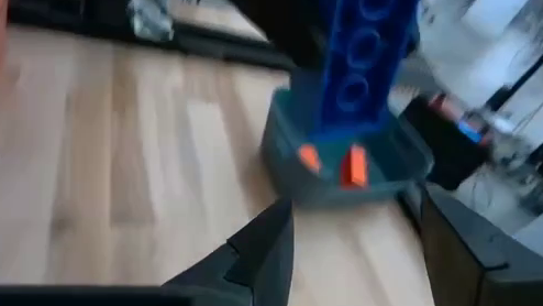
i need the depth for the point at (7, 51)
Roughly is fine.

Looks like 42 centimetres.

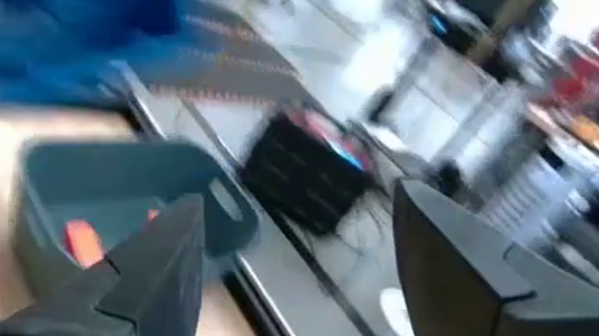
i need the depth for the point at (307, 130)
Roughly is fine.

Looks like 214 centimetres.

